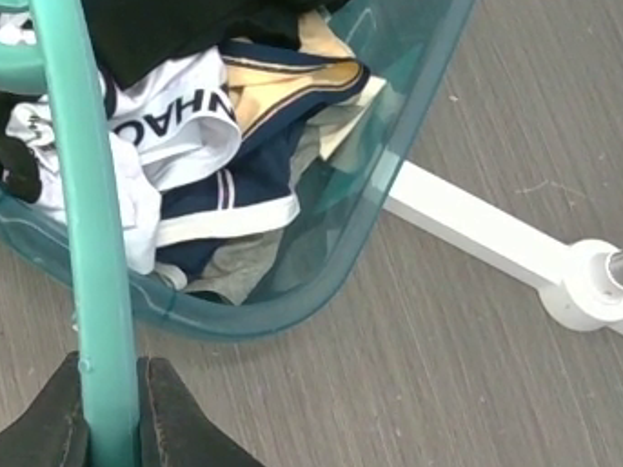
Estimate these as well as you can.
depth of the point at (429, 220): 549 millimeters
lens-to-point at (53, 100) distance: 107 millimeters
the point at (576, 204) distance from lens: 615 millimeters
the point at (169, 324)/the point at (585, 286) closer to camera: The point at (169, 324)
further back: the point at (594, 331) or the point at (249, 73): The point at (594, 331)
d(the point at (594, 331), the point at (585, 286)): 46 millimeters
